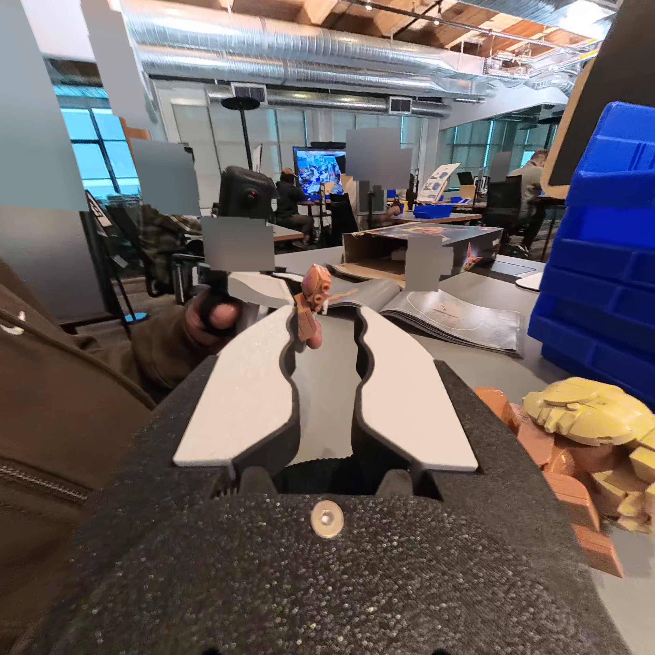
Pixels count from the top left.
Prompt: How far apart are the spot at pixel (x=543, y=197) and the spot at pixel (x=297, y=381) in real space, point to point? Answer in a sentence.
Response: It's about 429.2 cm.

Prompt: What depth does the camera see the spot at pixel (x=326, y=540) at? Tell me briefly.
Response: Close to 4.7 cm.

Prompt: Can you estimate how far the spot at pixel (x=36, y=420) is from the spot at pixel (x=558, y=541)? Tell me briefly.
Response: Roughly 22.6 cm.

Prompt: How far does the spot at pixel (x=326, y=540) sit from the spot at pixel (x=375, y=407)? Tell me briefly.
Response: Straight line: 3.5 cm.

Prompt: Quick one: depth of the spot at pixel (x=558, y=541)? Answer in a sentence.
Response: I'd estimate 5.1 cm.

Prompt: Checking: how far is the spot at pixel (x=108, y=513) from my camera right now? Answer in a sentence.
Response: I'd estimate 5.3 cm.

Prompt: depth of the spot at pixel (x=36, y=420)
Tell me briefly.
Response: Somewhere near 15.1 cm.

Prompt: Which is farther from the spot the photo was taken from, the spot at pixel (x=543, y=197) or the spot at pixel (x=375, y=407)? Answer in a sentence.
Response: I think the spot at pixel (x=543, y=197).

